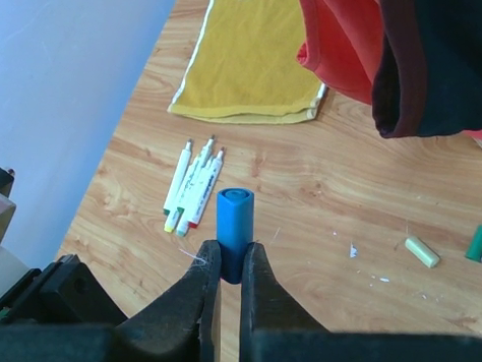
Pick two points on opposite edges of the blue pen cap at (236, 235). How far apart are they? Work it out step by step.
Physical span ≈ 1.1 cm
Opposite edges: (217, 235), (252, 235)
Span in the image = 252 − 217 = 35 px
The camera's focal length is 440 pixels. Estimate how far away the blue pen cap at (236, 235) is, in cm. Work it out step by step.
Depth = focal length × physical span ÷ span in the image = 440 × 1.1 ÷ 35 = 13.8 cm
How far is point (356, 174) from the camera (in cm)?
45.4
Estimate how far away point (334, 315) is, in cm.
41.9
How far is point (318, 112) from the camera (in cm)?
50.7
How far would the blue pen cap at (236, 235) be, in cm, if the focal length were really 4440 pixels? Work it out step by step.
Depth = focal length × physical span ÷ span in the image = 4440 × 1.1 ÷ 35 = 139.5 cm
